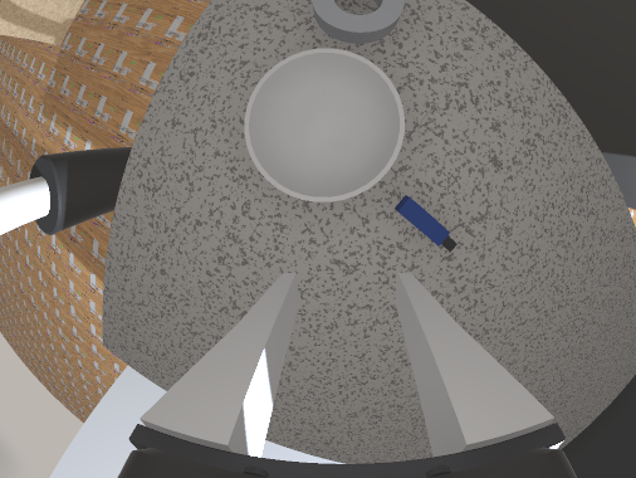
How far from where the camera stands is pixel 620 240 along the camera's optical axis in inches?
6.43

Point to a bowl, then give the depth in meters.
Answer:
(324, 125), 0.165 meters

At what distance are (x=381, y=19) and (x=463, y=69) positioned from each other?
70mm

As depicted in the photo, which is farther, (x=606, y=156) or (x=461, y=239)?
(x=606, y=156)

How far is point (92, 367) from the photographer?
1.52 m

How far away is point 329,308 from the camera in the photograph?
0.688ft

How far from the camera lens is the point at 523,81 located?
0.457 feet

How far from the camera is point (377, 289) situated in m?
0.20

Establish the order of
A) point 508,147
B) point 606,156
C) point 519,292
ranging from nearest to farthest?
point 508,147 < point 519,292 < point 606,156

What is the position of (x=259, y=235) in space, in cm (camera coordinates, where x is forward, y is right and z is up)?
(19.5, -4.4, 0.2)

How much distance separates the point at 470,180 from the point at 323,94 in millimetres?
121

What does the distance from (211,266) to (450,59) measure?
24.3 cm

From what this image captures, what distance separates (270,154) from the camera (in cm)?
16.2

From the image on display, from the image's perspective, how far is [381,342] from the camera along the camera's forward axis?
8.54 inches

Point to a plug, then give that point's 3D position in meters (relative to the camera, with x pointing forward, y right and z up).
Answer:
(425, 223), at (0.170, 0.073, 0.011)

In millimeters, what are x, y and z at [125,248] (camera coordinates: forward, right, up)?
(210, -186, -7)

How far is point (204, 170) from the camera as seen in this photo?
183mm

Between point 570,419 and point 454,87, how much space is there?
2.103 feet

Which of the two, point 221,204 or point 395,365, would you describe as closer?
point 221,204
